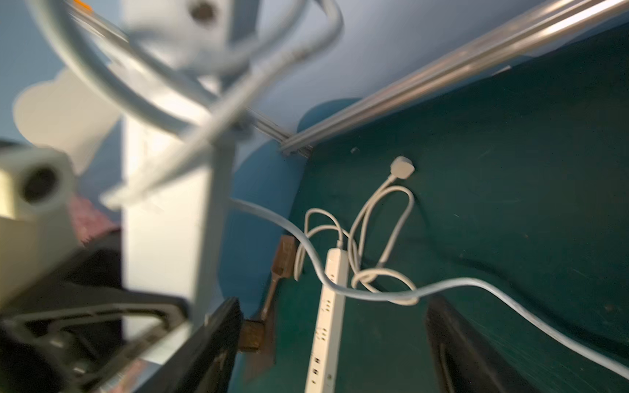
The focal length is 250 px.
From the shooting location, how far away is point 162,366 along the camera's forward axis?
0.07m

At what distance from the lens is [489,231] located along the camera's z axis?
0.30m

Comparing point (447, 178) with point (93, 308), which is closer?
point (93, 308)

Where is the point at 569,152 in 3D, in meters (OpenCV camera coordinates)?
(0.283, -0.045, 0.253)

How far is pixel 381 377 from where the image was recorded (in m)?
0.35

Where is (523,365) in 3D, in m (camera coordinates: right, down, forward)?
(0.200, 0.150, 0.236)

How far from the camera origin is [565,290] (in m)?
0.23

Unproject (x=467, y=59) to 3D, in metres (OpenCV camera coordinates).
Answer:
(0.210, -0.174, 0.310)

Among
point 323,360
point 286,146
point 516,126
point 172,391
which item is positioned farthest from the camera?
point 286,146

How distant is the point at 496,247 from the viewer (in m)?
0.28

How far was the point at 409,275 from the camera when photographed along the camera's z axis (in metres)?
0.37

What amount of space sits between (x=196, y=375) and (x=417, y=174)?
1.357 feet

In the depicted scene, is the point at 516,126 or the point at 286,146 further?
the point at 286,146

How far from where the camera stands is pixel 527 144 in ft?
0.95

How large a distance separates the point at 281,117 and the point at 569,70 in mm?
633

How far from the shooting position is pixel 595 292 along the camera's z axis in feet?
0.69

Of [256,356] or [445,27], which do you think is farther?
[256,356]

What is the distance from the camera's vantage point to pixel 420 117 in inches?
18.28

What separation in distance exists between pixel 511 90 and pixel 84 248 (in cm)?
49.8

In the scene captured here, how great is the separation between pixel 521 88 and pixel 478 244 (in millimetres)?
215

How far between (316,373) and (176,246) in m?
0.38

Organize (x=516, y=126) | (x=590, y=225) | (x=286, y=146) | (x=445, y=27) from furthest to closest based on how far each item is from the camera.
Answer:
(x=286, y=146) → (x=445, y=27) → (x=516, y=126) → (x=590, y=225)
